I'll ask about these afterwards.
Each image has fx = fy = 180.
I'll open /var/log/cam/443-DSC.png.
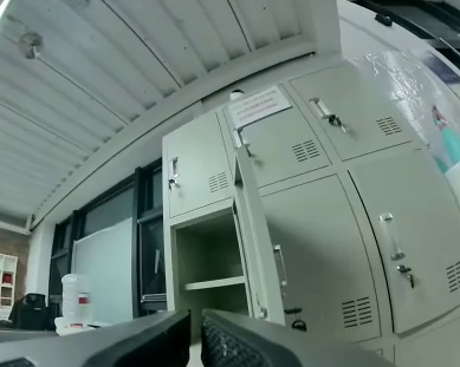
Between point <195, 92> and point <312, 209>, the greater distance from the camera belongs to point <195, 92>.
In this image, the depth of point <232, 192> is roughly 574 mm.
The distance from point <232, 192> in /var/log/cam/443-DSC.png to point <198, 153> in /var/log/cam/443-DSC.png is 235 mm.
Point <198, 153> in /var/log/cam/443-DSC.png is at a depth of 706 mm.
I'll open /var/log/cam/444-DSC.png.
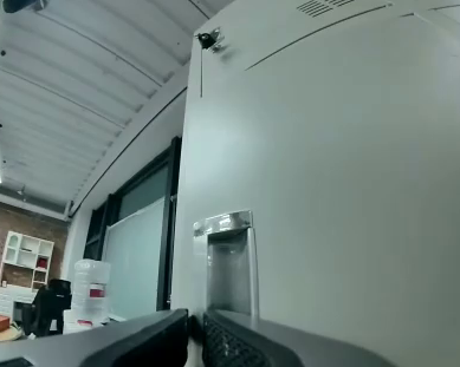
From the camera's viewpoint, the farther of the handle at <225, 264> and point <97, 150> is point <97, 150>.
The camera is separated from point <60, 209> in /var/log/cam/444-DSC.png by 2842 mm.
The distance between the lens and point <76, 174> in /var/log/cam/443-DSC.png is 2017 mm.
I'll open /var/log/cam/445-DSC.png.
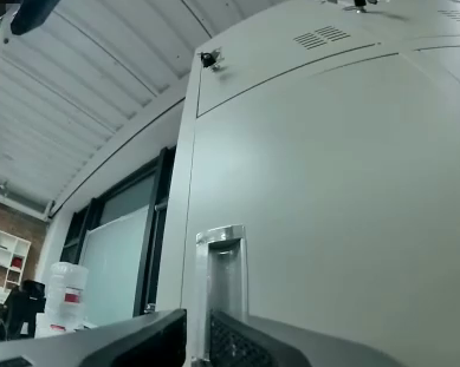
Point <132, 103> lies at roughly 1645 mm from the camera.
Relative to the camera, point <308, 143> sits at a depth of 140 mm.
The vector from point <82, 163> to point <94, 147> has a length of 456 mm.
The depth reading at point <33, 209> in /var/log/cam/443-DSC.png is 2315 mm.
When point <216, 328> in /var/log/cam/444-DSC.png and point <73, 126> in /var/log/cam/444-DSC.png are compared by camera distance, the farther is point <73, 126> in /var/log/cam/444-DSC.png.
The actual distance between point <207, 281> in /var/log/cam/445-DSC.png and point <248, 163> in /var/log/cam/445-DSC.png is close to 101 mm.
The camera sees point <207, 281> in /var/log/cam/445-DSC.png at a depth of 108 mm.
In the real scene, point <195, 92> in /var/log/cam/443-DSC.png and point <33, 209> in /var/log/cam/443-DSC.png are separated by 3920 mm, point to point.
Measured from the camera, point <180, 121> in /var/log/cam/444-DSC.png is 1648 mm away.
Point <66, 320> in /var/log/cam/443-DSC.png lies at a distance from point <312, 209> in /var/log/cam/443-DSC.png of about 1846 mm.
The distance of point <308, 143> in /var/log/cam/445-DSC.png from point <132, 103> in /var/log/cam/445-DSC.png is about 1998 mm.
